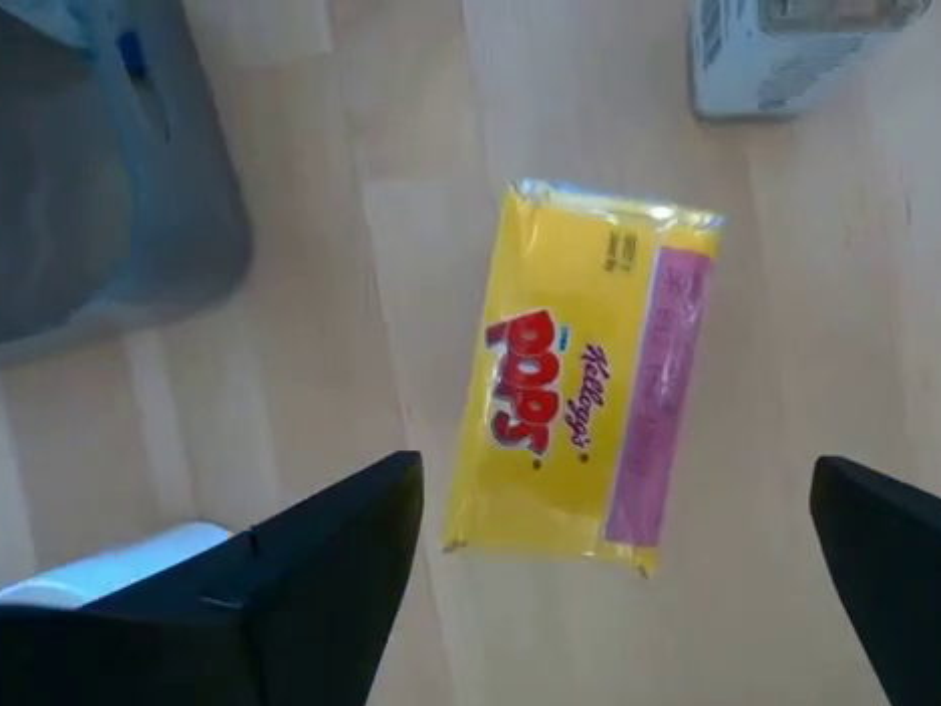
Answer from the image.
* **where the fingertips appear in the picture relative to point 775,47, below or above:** Below
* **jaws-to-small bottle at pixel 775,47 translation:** Right 0.05m; up 0.08m; forward 0.09m
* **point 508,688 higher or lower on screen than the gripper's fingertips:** Lower
